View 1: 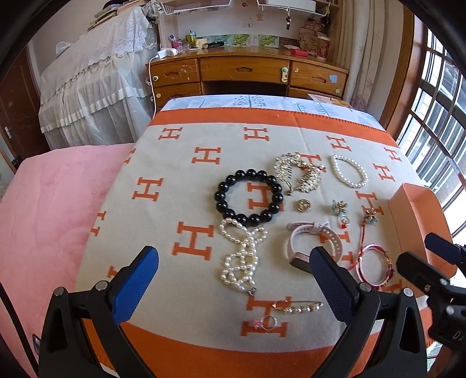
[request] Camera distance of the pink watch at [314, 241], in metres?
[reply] I'd say 0.194 metres.
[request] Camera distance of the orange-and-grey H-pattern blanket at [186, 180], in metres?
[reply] 0.260 metres.
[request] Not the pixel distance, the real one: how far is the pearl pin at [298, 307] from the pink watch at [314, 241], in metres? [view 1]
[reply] I'd say 0.081 metres.
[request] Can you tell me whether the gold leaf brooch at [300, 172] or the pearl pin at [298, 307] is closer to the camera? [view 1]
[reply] the pearl pin
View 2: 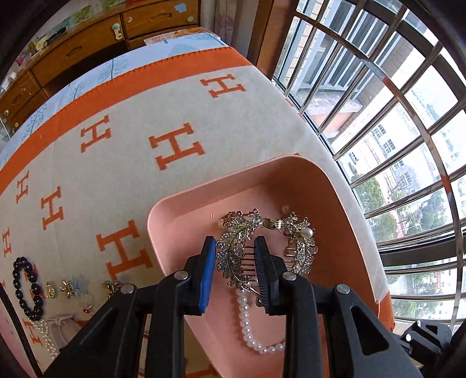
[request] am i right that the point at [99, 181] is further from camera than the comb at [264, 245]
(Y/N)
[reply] Y
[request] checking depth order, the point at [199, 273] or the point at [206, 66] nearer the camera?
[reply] the point at [199, 273]
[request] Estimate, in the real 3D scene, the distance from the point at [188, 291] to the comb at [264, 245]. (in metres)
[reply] Best guess: 0.055 metres.
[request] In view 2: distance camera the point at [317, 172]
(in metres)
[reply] I'd estimate 0.124 metres.
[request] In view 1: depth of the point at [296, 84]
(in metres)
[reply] 0.802 metres.
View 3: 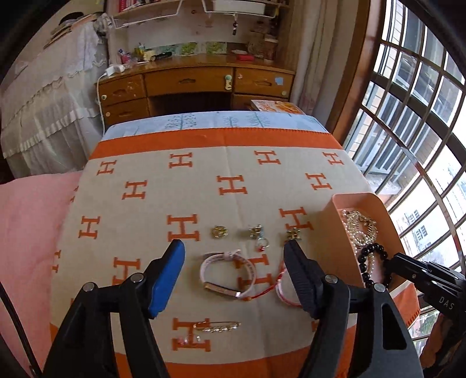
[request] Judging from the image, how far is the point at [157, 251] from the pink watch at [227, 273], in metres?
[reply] They're about 0.101 metres apart.
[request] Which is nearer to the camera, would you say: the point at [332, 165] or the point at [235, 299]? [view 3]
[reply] The point at [235, 299], I think.
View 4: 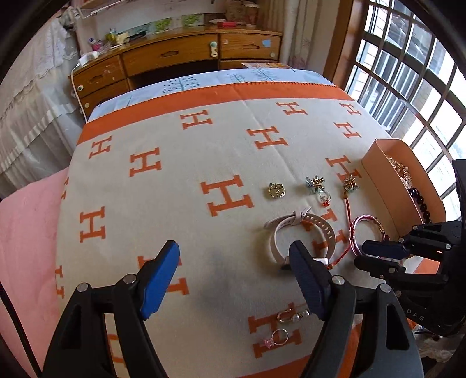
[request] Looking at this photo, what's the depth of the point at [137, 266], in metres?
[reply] Roughly 0.153 metres from the viewpoint.
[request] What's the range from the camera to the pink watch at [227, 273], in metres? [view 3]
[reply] 0.214 metres, roughly.
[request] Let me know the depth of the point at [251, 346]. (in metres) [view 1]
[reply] Looks like 0.129 metres.
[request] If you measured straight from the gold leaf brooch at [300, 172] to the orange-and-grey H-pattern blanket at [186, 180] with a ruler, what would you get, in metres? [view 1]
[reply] Around 0.174 metres, point to point.
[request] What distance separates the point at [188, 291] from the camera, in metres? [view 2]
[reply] It's about 0.073 metres away.
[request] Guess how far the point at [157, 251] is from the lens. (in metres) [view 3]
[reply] I'd say 0.226 metres.
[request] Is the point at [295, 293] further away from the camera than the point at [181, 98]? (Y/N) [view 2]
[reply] N
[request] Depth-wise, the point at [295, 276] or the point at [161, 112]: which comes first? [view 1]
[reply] The point at [295, 276], it seems.
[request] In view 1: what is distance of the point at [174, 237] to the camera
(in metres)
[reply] About 0.206 metres from the camera.
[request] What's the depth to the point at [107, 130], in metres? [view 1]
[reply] Somewhere near 1.067 metres.
